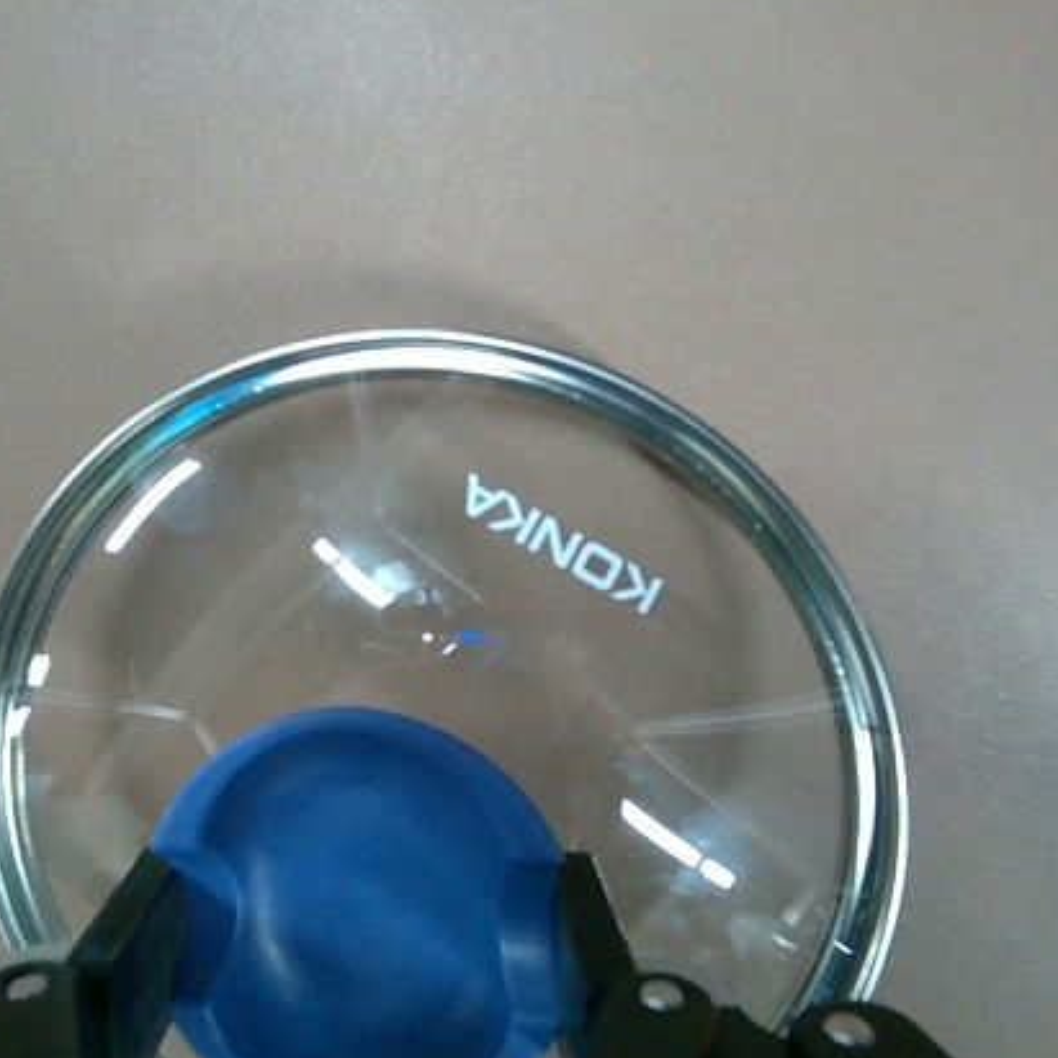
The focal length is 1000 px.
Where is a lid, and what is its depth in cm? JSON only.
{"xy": [397, 619], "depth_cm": 19.2}
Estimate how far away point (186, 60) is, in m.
0.195
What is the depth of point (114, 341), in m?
0.209
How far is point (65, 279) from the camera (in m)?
0.208
